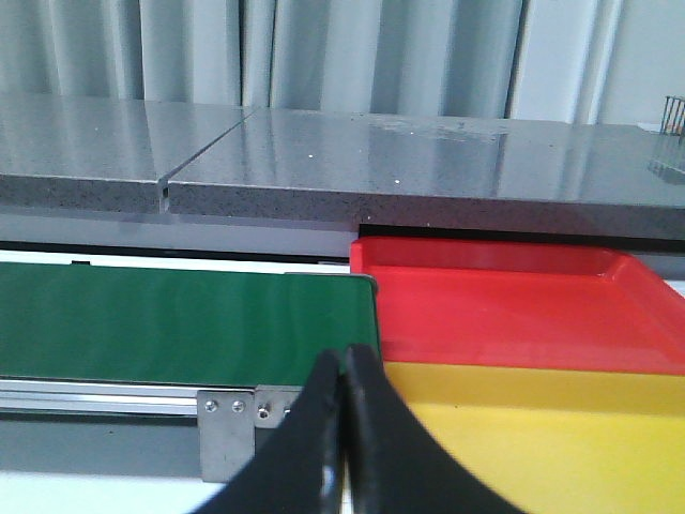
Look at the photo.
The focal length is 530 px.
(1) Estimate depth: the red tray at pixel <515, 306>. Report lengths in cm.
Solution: Somewhere near 54.6 cm.
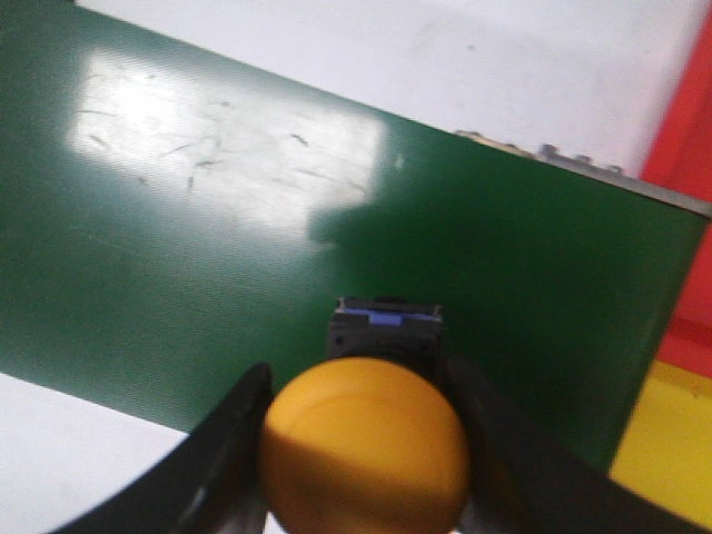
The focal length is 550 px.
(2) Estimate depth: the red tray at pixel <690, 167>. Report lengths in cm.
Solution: Somewhere near 28.3 cm.
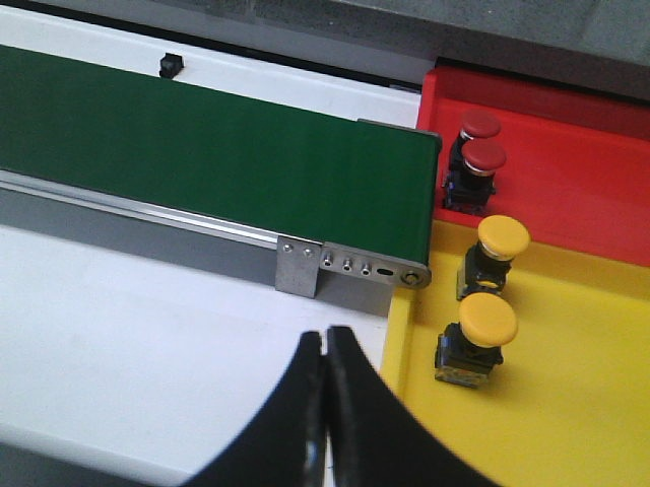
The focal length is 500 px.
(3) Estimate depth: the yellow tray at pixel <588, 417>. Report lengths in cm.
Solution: Somewhere near 36.1 cm.
